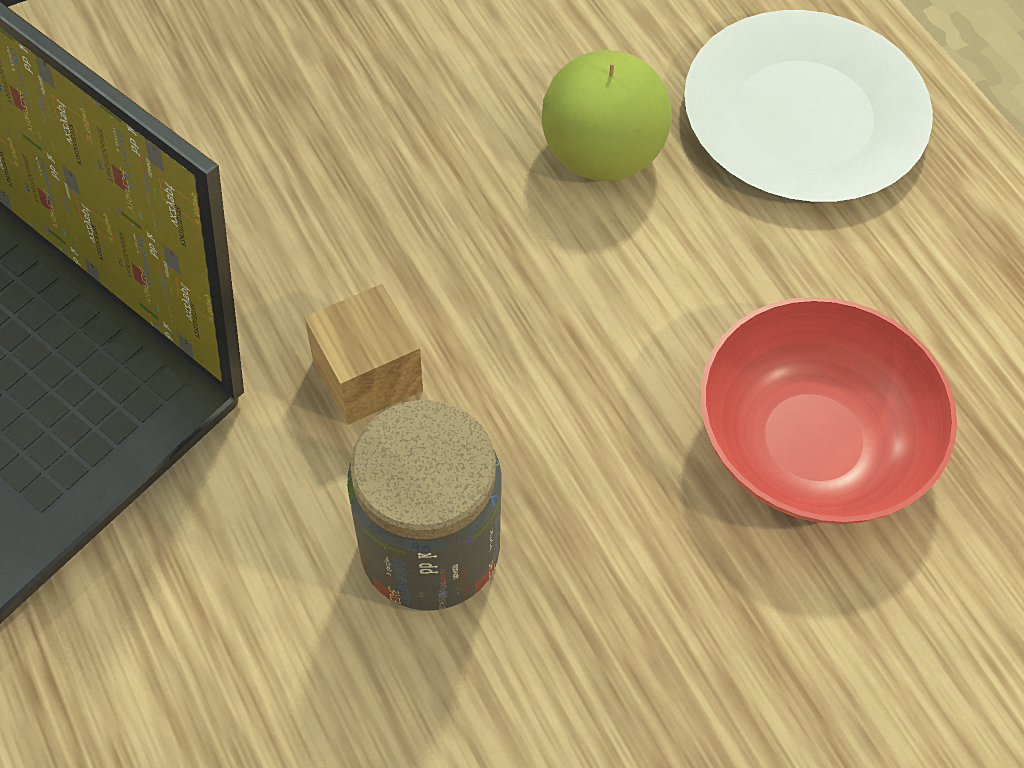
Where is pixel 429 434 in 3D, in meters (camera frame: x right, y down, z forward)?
(-0.042, 0.026, 0.726)

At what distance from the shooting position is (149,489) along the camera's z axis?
2.720ft

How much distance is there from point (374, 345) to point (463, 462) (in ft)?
0.431

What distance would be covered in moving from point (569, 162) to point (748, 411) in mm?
197

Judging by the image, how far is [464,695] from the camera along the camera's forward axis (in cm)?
77.3

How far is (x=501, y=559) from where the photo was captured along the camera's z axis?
812 mm

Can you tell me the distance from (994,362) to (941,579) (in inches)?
6.00

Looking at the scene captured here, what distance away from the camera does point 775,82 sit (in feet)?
3.227

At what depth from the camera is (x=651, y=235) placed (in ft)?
3.030

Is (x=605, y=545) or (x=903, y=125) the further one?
(x=903, y=125)

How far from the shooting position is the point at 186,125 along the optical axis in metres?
0.961

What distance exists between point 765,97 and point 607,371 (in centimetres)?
24.3

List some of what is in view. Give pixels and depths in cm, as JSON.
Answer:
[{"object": "cube", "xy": [365, 353], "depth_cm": 81.8}, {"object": "plate", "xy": [808, 105], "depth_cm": 97.4}]

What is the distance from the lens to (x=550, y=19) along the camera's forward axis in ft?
3.326

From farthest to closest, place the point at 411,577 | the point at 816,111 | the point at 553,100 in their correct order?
1. the point at 816,111
2. the point at 553,100
3. the point at 411,577

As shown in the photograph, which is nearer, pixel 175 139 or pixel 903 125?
pixel 175 139

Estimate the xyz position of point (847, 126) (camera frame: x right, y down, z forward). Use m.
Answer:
(0.226, -0.173, 0.966)

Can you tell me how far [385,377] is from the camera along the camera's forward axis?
2.717ft
